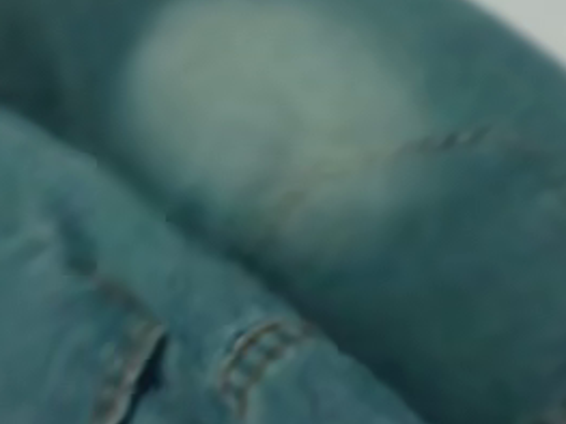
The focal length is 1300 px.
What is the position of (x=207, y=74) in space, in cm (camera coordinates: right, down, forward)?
(-2.8, -5.2, 48.7)

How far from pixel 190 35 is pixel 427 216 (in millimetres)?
142

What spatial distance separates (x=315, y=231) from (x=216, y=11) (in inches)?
5.10

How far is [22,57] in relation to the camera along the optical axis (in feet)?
1.72

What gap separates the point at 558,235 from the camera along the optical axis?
0.39 m

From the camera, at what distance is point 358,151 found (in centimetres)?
43.8

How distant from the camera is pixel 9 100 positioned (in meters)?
0.51

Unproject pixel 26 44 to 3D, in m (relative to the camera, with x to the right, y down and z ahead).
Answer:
(-0.105, -0.069, 0.529)

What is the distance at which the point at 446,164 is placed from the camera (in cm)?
42.4

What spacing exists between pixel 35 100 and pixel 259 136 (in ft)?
0.33

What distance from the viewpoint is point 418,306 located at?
0.39 metres

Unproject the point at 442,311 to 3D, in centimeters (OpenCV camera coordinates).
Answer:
(4.7, 2.9, 38.6)

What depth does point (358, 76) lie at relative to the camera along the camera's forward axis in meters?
0.46

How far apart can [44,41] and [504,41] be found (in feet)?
0.63

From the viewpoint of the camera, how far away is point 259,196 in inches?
17.20

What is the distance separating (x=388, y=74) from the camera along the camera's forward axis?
0.46 metres

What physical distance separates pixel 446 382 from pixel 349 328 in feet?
0.12

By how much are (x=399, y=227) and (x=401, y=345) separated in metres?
0.04
